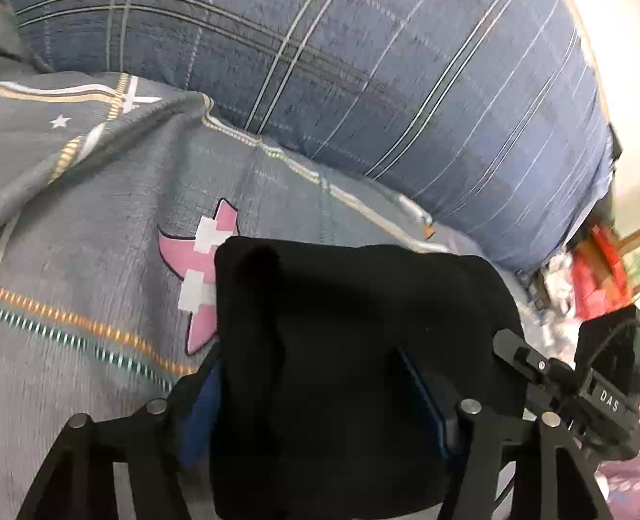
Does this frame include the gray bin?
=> No
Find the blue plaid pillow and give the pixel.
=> 363,68
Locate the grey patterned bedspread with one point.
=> 77,245
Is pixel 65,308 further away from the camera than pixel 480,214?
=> No
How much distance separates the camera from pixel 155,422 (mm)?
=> Approximately 62 millimeters
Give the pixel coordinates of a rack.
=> No rack in this image
